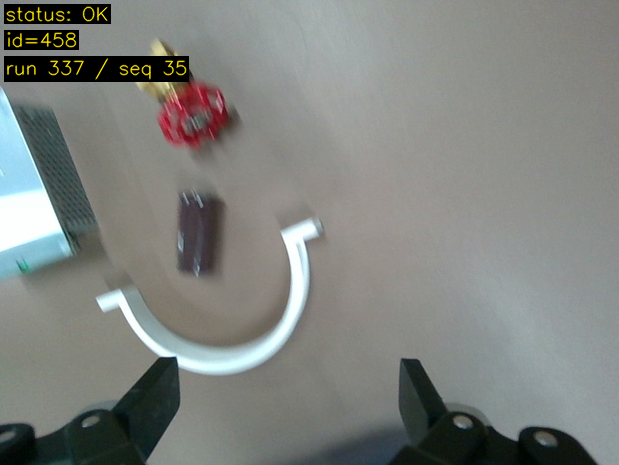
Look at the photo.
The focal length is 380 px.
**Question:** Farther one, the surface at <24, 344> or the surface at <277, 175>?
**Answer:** Of the surface at <24, 344> and the surface at <277, 175>, the more remote from the camera is the surface at <24, 344>.

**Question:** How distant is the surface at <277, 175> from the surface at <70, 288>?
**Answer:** Taking depth into account, the surface at <70, 288> and the surface at <277, 175> are 22.2 centimetres apart.

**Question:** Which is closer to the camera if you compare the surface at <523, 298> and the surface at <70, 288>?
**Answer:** Of the two, the surface at <523, 298> and the surface at <70, 288>, the one nearest the camera is the surface at <523, 298>.

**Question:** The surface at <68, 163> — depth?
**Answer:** The surface at <68, 163> is at a depth of 31.6 centimetres.

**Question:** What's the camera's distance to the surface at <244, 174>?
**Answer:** From the lens, the surface at <244, 174> is about 29.6 centimetres away.

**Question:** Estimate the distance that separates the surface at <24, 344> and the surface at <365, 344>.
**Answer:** Measured in 3D, the distance from the surface at <24, 344> to the surface at <365, 344> is 32.9 centimetres.

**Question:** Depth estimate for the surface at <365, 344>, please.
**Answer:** The surface at <365, 344> appears at a camera distance of 30.4 centimetres.

